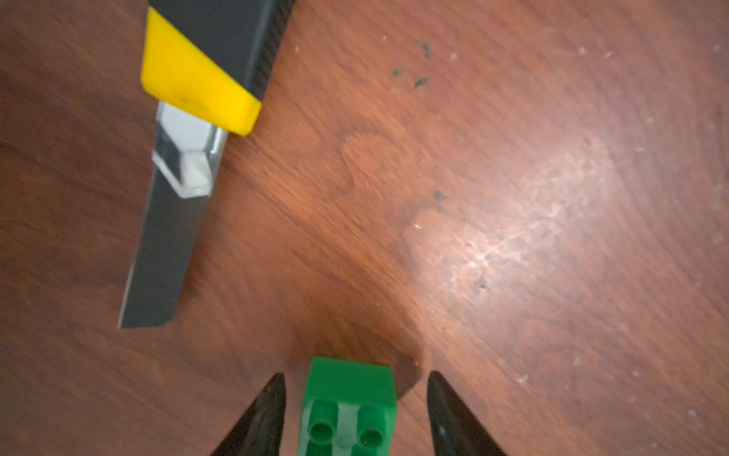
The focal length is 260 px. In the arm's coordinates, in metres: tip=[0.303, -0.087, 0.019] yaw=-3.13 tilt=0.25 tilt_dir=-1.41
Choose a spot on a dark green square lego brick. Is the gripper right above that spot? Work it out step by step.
Dark green square lego brick: at (350, 401)
Spot straight below the gripper: (359, 379)
Gap right in the picture ≈ -0.003 m
Gap up in the picture ≈ 0.001 m
Picture right, in the arm's axes = (cos(yaw), sin(yaw)) = (cos(-3.13), sin(-3.13)) = (-1.000, -0.012)
Picture up, in the arm's axes = (-sin(yaw), cos(yaw)) = (0.012, -1.000)
Move = gap right · picture right + gap up · picture up = -0.003 · (-1.000, -0.012) + 0.001 · (0.012, -1.000) = (0.003, -0.001) m
Target = tip + move = (0.303, -0.087) + (0.003, -0.001) = (0.306, -0.088) m
Length of the move = √(0.003² + (-0.001)²) = 0.003 m
Lined up (within 0.02 m)? 0.003 < 0.02, so yes
